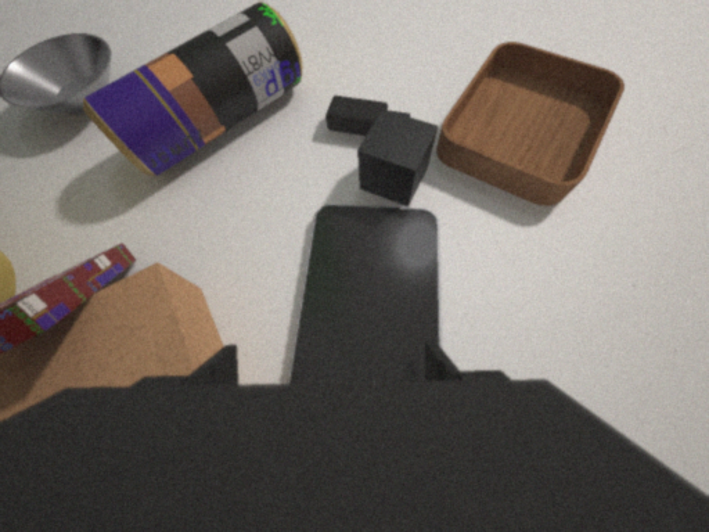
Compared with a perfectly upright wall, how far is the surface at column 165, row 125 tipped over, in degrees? ~23 degrees
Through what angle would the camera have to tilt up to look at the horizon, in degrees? ~67 degrees
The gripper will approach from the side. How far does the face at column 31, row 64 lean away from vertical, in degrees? ~41 degrees
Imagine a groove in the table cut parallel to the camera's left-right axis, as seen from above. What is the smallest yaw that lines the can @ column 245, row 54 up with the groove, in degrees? ~42 degrees
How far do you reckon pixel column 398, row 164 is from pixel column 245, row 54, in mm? ~124 millimeters
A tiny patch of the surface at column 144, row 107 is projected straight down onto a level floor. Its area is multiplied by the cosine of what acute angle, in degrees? ~40 degrees
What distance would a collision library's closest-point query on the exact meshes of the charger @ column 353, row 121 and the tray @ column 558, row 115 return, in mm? ~22 millimeters
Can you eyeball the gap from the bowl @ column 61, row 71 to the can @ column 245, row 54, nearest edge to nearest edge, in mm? ~36 millimeters
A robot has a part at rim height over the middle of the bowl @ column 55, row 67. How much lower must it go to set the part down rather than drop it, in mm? ~21 millimeters
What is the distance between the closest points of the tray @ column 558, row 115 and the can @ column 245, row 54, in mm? ~109 millimeters
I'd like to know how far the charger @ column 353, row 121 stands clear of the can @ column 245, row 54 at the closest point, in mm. ~30 millimeters
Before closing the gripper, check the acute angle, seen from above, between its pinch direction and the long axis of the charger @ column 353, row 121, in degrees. ~16 degrees
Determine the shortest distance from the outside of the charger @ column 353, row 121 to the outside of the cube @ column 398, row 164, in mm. ~10 millimeters
